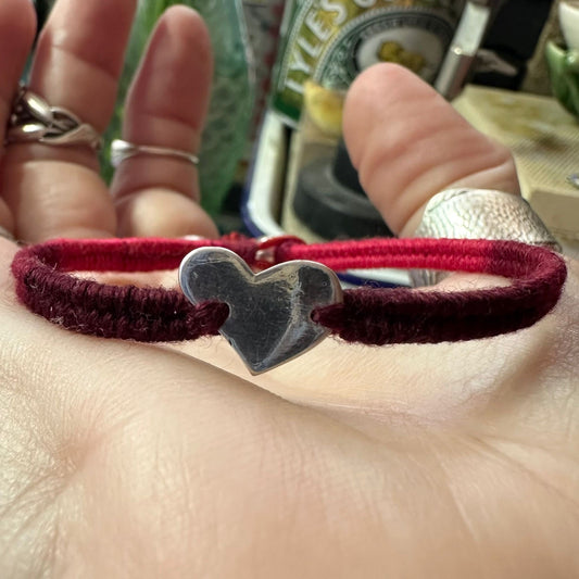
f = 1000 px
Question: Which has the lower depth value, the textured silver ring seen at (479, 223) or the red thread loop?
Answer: red thread loop

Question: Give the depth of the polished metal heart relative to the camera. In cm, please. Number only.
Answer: 10.9

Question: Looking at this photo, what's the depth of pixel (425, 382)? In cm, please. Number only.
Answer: 12.0

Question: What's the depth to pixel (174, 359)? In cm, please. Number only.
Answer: 11.0

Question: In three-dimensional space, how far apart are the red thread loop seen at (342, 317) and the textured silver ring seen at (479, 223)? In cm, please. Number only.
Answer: 4.1

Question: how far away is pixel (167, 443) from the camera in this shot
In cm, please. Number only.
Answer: 10.1

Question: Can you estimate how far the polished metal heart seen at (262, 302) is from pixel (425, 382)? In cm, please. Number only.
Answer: 2.4

